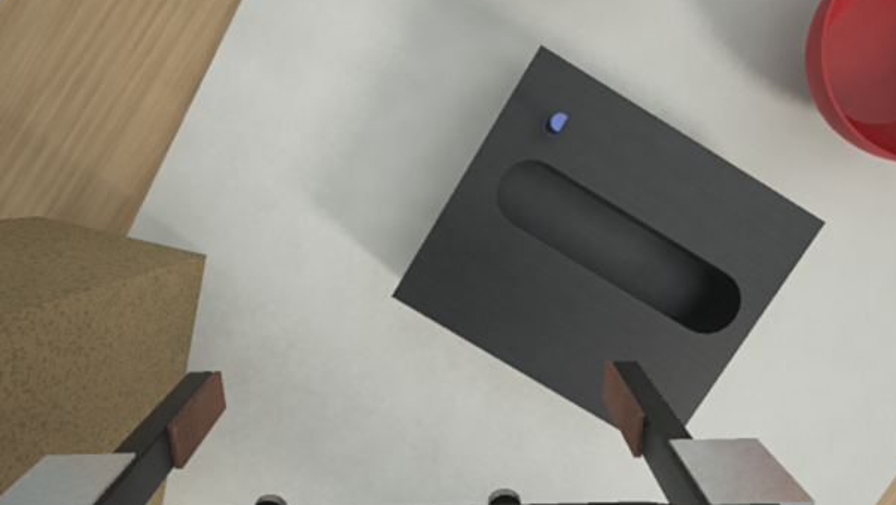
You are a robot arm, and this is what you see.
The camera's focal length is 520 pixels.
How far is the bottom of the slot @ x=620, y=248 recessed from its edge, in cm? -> Roughly 2 centimetres
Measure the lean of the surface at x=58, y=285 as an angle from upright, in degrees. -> Roughly 0°
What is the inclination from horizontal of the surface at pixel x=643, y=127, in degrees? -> Roughly 0°
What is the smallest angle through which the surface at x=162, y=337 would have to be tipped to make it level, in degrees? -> Roughly 90°
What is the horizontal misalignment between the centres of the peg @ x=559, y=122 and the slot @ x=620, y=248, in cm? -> Roughly 5 centimetres
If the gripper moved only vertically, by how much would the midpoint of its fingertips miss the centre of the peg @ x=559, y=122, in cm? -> Roughly 8 centimetres
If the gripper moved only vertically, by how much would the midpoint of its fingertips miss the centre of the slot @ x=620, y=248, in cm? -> Roughly 8 centimetres
